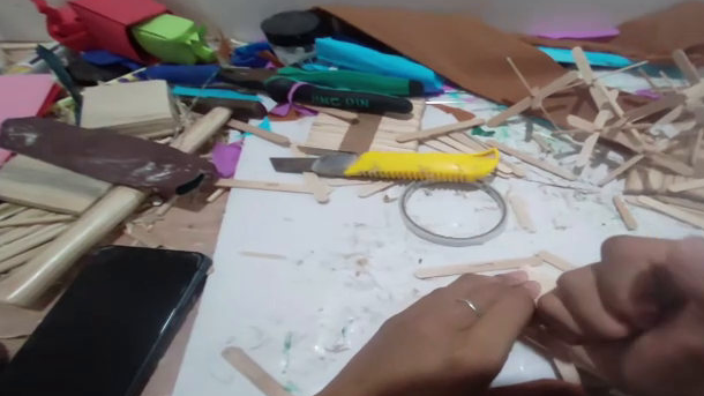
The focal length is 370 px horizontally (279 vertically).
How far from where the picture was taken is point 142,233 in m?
0.33

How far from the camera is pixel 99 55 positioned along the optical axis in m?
0.51

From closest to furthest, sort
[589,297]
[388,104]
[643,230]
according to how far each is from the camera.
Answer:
[589,297], [643,230], [388,104]

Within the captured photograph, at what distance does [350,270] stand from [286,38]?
0.30 m

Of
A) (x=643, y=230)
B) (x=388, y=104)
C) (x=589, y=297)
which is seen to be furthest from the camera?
(x=388, y=104)

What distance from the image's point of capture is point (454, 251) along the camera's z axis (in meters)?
0.26

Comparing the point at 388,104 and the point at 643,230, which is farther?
the point at 388,104

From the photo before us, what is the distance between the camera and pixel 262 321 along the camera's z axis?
0.25 meters

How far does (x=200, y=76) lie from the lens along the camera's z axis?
0.44 m

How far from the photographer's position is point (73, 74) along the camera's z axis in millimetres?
482

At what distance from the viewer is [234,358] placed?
0.762 ft

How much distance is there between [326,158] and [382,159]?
0.158 ft

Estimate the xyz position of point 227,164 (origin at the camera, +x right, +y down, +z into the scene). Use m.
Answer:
(-0.095, -0.032, 0.364)

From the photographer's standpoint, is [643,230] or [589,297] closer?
[589,297]

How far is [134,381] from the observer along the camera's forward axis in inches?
9.18

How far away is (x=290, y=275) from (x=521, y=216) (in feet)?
0.59

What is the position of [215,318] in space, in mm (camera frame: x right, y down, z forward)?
(-86, 105, 258)

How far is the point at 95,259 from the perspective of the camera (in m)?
0.31

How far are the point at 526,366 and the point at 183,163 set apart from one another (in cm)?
31.3

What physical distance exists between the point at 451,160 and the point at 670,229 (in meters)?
0.19

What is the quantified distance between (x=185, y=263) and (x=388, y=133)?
8.03 inches

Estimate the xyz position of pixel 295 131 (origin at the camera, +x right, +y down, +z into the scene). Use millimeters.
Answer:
(-42, -73, 375)
